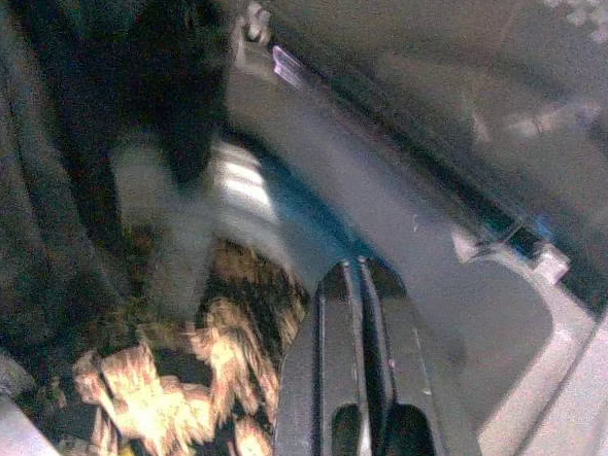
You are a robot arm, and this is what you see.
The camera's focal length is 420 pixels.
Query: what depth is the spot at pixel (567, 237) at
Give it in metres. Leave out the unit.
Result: 0.259
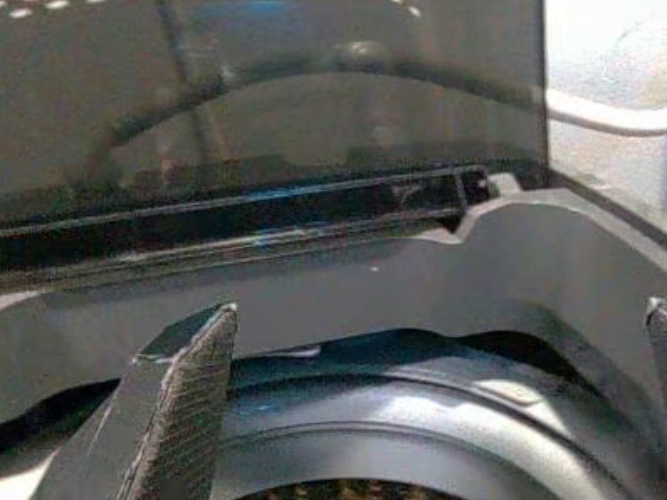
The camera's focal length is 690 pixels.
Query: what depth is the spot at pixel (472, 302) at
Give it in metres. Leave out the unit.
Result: 0.425
